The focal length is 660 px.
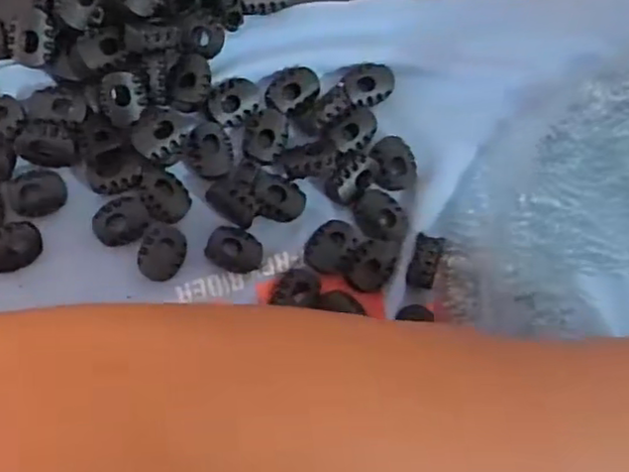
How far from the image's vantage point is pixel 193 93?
253 millimetres

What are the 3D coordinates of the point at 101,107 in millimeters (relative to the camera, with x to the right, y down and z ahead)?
(-82, -49, 245)

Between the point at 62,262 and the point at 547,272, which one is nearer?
the point at 62,262

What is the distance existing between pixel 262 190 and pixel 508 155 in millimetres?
105

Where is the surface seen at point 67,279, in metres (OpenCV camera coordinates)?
(-0.096, 0.017, 0.244)

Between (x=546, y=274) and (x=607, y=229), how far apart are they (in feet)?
0.11

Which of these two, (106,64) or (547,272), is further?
(547,272)

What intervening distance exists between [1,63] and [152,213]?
0.272ft

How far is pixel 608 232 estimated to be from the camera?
0.948ft

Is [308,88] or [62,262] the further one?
[308,88]

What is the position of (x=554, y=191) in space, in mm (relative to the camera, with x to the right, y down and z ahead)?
(96, -18, 284)

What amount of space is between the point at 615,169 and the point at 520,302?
6.7 centimetres

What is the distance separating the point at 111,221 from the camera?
244 millimetres

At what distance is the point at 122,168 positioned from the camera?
24.8 cm

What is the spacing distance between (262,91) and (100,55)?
65mm

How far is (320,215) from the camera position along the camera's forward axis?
0.27 metres

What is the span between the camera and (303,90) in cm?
27.0

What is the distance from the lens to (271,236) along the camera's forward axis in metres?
0.27

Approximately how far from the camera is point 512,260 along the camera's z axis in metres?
0.28

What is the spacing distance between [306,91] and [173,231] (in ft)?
0.26

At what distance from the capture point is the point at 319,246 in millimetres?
266
